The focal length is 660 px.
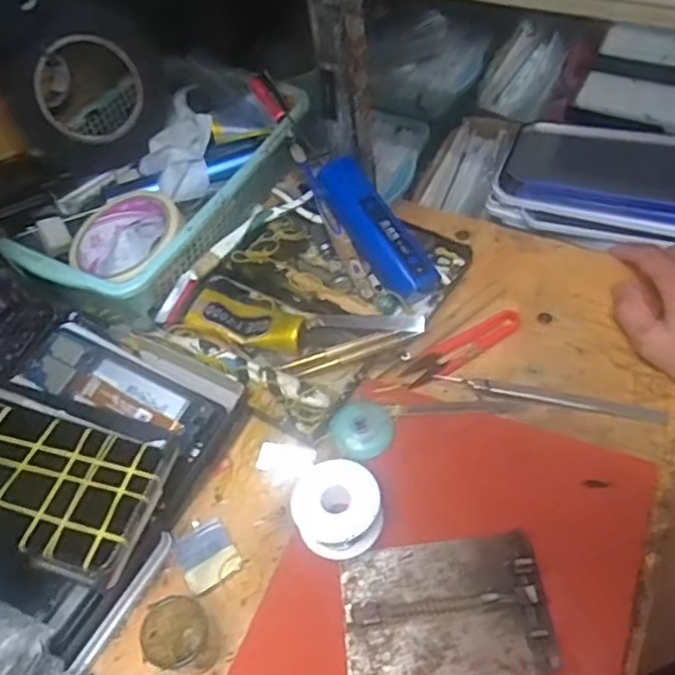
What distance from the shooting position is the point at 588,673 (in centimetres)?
36.6

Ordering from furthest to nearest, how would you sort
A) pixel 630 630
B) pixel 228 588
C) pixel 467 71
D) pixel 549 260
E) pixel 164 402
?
pixel 467 71 > pixel 549 260 > pixel 164 402 > pixel 228 588 > pixel 630 630

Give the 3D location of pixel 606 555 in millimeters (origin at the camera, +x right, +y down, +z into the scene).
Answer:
(165, 133, 403)

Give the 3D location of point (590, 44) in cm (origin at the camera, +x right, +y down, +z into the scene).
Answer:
(28.0, -32.4, 72.8)

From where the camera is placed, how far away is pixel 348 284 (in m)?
0.52

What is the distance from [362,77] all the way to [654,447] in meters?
0.34

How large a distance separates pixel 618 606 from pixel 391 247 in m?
0.29

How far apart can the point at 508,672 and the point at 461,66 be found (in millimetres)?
715

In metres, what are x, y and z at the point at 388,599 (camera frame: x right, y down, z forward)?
(0.031, 0.157, 0.396)

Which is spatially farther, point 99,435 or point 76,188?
point 76,188

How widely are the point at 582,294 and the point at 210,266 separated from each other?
0.982 ft

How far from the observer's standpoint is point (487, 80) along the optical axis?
0.81m

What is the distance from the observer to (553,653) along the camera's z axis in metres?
0.36

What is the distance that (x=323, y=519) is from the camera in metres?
0.41

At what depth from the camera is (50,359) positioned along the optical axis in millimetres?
488

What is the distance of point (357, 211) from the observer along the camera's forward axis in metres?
0.52

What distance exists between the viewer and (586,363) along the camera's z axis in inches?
18.81

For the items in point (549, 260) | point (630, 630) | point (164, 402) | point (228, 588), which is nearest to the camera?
point (630, 630)

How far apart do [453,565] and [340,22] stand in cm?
36.3

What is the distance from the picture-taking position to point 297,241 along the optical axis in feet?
1.86

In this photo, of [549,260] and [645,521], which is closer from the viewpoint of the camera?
[645,521]

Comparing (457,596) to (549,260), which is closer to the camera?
(457,596)

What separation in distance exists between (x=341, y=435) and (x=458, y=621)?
0.14 metres
